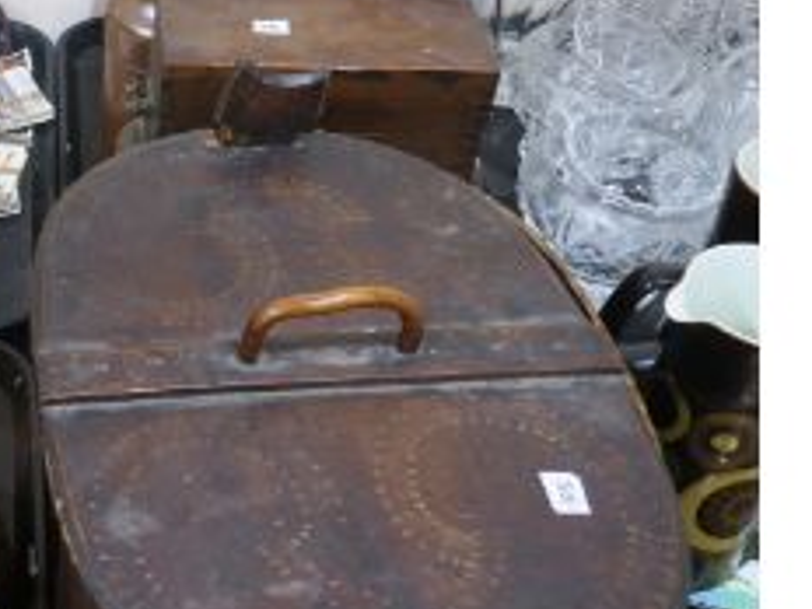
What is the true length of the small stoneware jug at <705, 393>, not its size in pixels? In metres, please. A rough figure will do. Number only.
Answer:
0.2
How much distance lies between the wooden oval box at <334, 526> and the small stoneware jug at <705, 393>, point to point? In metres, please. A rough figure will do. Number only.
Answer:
0.3
